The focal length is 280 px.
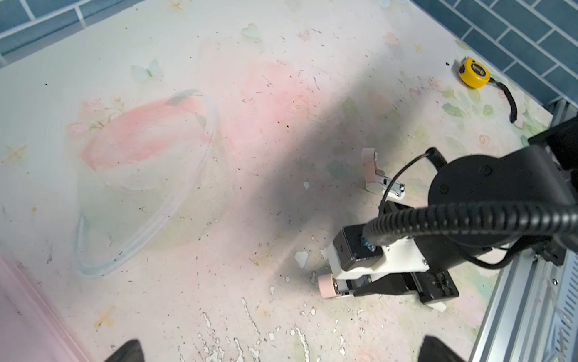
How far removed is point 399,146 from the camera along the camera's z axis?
0.489m

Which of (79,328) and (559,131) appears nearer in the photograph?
(559,131)

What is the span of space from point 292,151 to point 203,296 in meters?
0.223

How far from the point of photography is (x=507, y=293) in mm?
433

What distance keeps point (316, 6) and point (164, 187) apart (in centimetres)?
45.6

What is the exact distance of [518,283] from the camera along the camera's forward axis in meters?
0.447

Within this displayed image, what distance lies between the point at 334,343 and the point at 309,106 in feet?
1.071

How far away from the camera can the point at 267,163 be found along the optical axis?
1.339ft

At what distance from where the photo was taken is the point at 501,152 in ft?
1.818

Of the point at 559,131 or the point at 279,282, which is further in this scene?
the point at 279,282

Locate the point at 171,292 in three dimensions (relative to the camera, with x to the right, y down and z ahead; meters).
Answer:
(-0.135, 0.119, 0.313)

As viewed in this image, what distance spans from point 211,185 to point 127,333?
17.9 centimetres

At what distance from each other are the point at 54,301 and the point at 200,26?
0.421 m

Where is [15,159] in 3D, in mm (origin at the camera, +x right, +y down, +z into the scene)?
(-327, -24, 323)

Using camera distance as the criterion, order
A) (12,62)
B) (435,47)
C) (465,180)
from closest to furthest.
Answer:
(465,180) → (12,62) → (435,47)

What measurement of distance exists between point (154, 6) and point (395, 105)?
44.9cm

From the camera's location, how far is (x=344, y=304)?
1.183ft

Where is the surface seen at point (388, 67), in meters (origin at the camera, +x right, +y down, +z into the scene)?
(0.194, -0.207, 0.562)

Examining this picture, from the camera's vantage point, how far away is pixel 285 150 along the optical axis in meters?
0.425

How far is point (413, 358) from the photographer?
359mm

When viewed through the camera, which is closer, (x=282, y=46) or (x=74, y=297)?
(x=74, y=297)

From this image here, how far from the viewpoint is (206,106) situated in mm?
418

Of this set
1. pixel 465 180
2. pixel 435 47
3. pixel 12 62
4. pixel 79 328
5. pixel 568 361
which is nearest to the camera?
pixel 465 180
